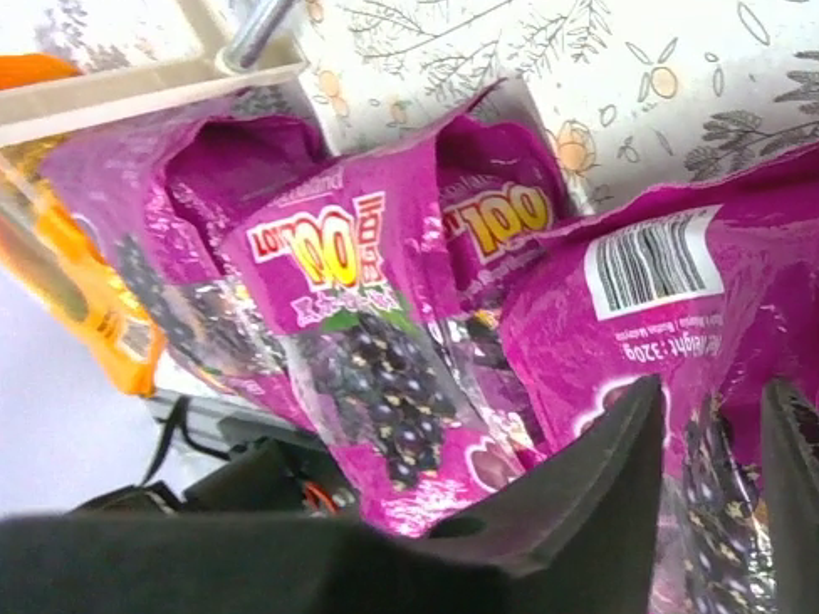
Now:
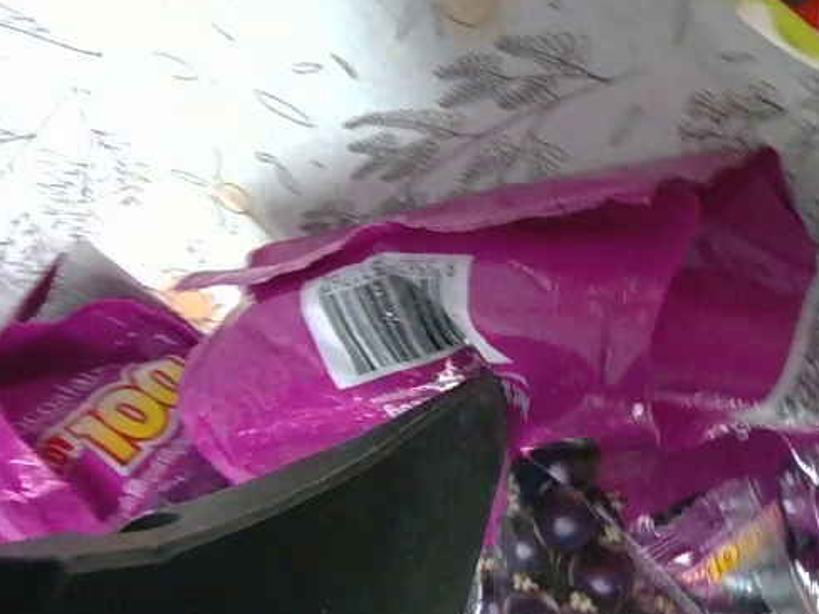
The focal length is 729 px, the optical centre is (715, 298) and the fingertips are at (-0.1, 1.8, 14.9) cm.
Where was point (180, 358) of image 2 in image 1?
[542, 191]
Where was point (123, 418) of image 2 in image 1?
[494, 220]
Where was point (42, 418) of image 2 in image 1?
[446, 196]
